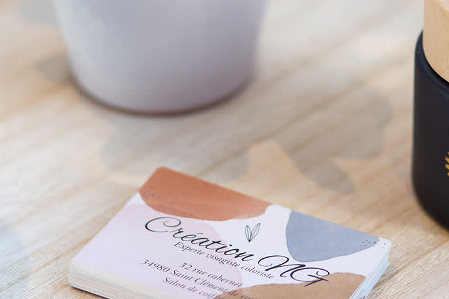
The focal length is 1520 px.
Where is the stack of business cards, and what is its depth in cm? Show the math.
Location: (232, 266)
Edges: (93, 239), (369, 290)
Apparent span = √((369 - 93)² + (290 - 239)²) = 281 px
True span ≈ 8.7 cm
Depth = focal length × true span / apparent span = 1520 × 8.7 / 281 = 47.1 cm
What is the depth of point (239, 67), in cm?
55.4
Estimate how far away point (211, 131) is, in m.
0.543
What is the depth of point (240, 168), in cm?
52.2
